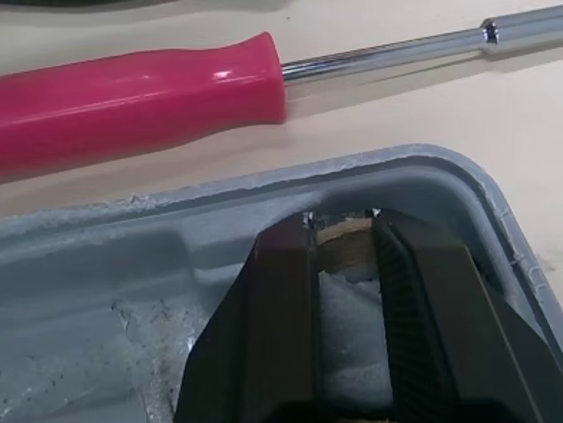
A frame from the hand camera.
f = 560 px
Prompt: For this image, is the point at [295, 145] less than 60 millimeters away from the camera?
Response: No

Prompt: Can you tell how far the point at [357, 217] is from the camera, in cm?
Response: 10.3 centimeters

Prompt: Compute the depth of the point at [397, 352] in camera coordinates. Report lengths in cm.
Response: 7.7 centimeters

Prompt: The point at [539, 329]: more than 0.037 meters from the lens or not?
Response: Yes

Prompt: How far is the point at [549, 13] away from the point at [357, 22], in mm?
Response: 55 millimeters

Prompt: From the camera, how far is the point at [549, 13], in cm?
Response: 15.1 centimeters

